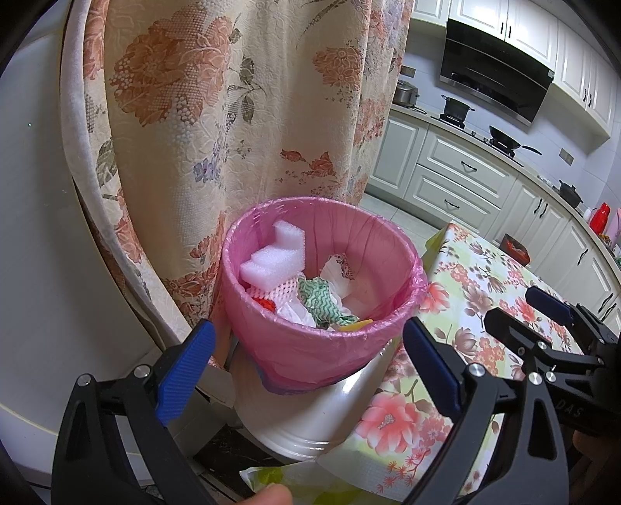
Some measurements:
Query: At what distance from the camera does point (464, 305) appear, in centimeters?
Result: 33.8 cm
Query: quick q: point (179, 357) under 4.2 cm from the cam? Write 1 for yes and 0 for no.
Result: 0
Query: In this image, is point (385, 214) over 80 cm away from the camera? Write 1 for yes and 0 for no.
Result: 1
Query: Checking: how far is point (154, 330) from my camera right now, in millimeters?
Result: 213 mm
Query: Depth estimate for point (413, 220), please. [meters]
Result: 1.718 m
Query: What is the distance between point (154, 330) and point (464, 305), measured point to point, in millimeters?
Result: 449 mm
